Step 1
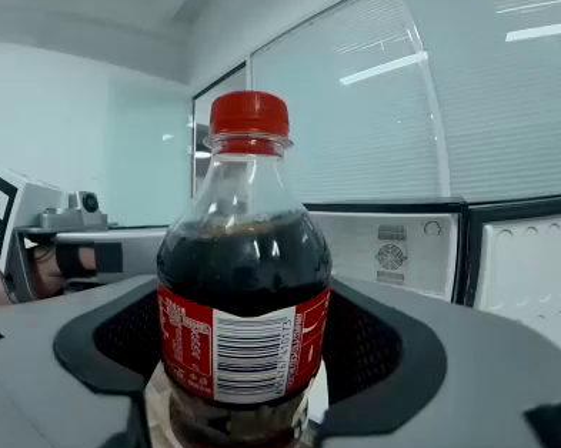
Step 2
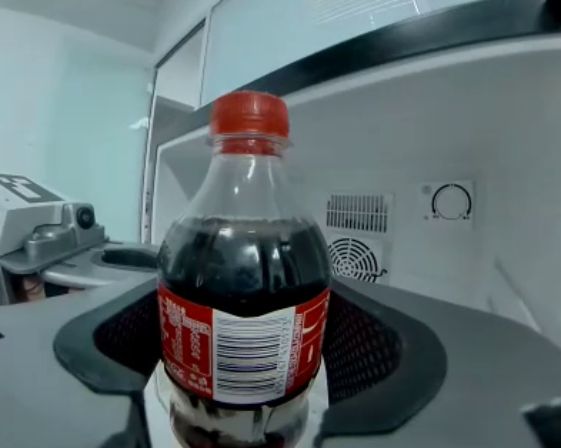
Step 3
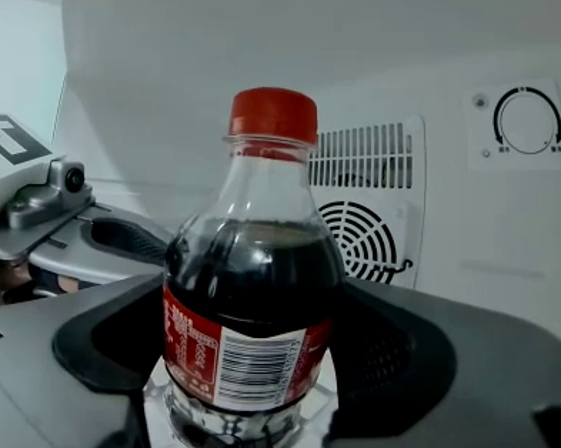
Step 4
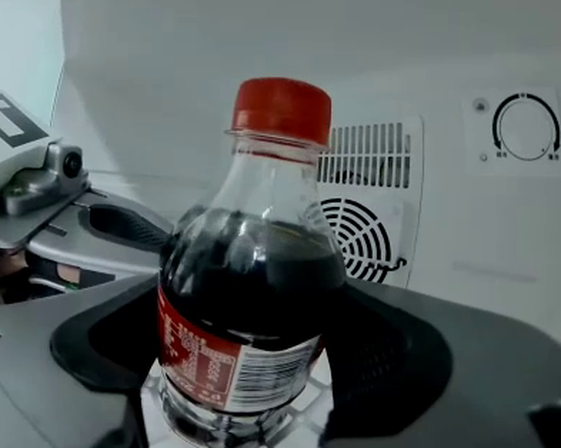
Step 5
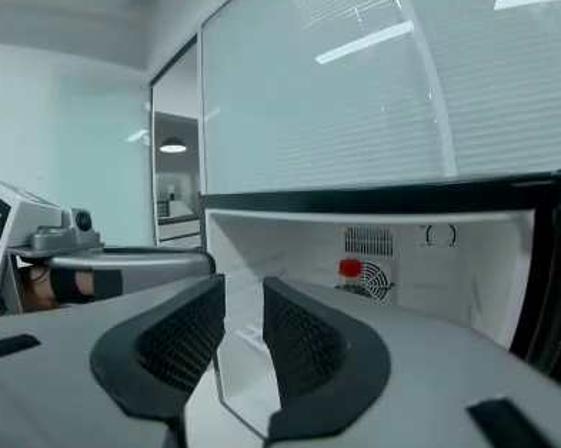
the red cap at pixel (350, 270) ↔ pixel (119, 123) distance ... 196.0 cm
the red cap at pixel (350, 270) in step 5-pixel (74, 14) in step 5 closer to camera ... the red cap at pixel (350, 270) in step 5
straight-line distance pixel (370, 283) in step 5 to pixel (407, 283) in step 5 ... 6.3 cm
